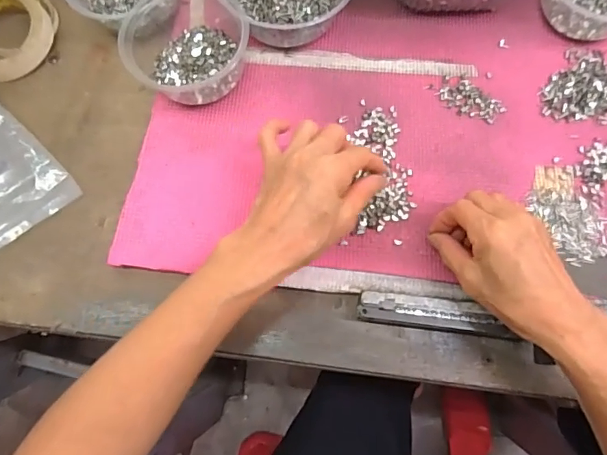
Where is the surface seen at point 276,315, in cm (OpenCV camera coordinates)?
(-2.2, 7.4, 39.9)

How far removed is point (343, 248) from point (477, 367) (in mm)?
145

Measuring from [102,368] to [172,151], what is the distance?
205 mm

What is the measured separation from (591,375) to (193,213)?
0.32 meters

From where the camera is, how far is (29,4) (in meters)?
0.46

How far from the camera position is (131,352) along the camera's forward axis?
0.30m

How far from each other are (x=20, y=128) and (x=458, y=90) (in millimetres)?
425

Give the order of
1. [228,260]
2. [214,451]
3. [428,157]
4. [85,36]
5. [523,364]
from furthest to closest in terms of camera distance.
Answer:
[214,451] → [85,36] → [428,157] → [523,364] → [228,260]

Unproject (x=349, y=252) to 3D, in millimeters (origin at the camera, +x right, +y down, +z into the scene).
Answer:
(40, 20, 397)

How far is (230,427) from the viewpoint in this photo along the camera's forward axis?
1.02m

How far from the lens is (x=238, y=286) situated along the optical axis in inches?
12.41

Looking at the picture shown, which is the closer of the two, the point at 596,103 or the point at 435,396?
the point at 596,103

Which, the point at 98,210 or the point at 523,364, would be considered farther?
the point at 98,210

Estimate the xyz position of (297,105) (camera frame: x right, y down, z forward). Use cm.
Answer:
(-0.5, -12.2, 44.5)

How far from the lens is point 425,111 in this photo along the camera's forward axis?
0.43 m

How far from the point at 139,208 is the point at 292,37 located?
21.7 cm

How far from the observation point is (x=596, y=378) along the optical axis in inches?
11.60

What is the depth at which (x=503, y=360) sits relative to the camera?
1.245 feet

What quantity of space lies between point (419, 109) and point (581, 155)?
0.15 meters

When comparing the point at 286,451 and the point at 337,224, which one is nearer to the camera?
the point at 337,224

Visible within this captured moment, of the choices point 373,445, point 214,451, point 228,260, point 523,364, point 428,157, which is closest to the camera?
point 228,260

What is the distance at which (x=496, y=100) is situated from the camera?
431mm

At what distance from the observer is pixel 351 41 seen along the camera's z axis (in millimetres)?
463
